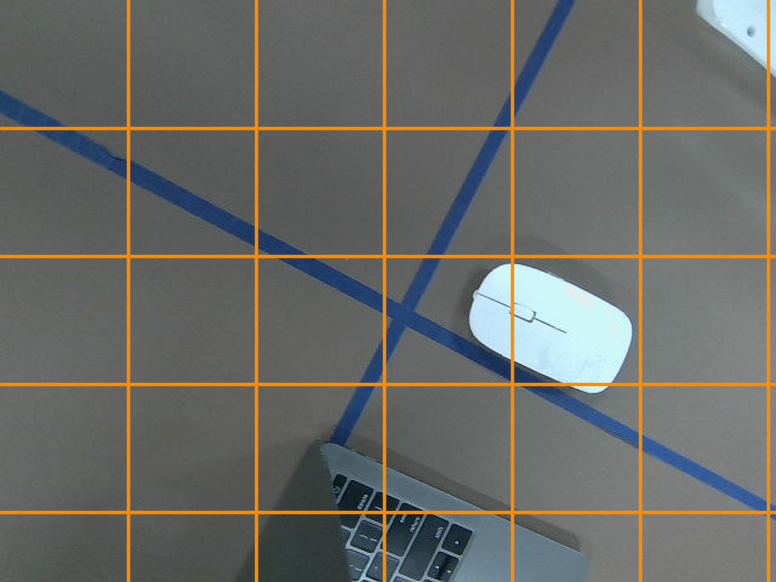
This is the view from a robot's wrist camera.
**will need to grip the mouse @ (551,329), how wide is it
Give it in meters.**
Roughly 0.058m.

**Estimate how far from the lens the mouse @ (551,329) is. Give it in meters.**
Maybe 0.348m.

